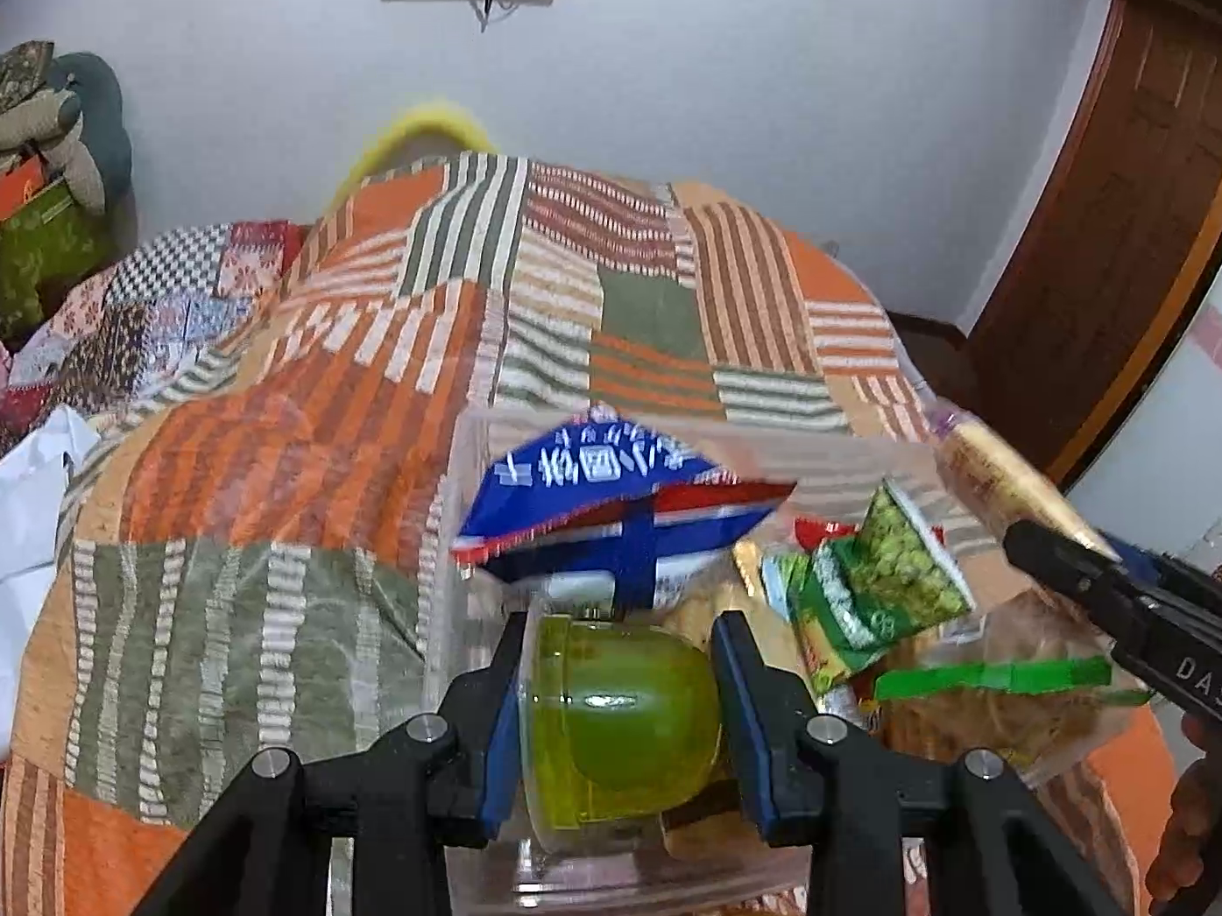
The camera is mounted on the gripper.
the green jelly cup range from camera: 3.7 in
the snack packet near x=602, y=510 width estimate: 2.5 in
